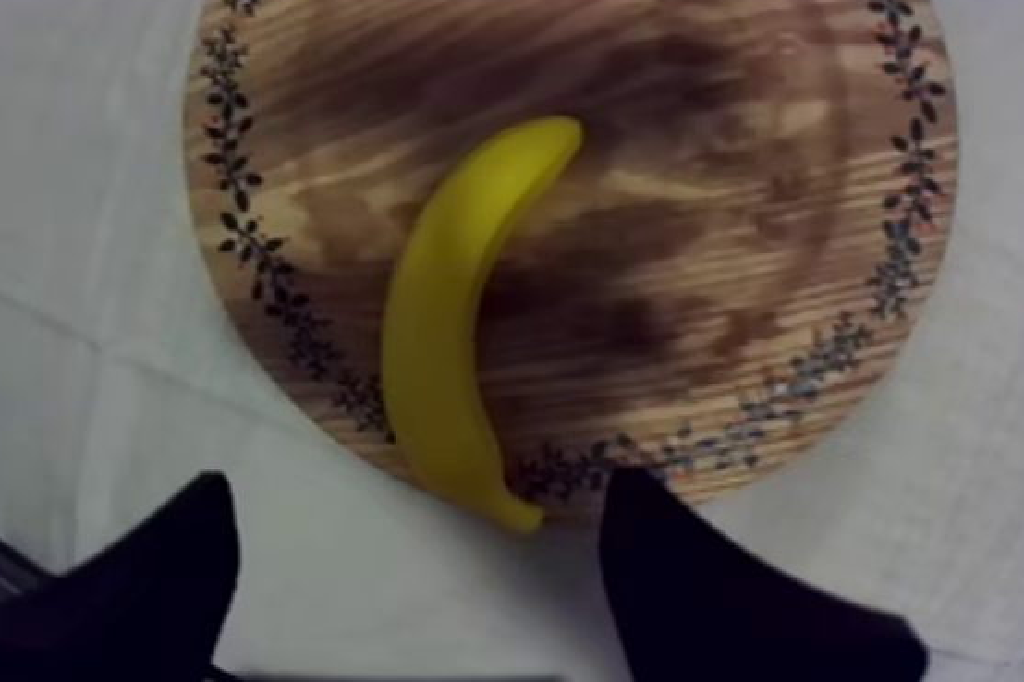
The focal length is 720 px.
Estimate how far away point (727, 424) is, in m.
0.251
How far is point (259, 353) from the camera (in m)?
0.282
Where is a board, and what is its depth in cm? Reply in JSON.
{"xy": [732, 230], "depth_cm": 24.7}
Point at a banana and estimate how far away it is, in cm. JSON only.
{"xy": [453, 320], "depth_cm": 23.9}
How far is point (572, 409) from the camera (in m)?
0.264
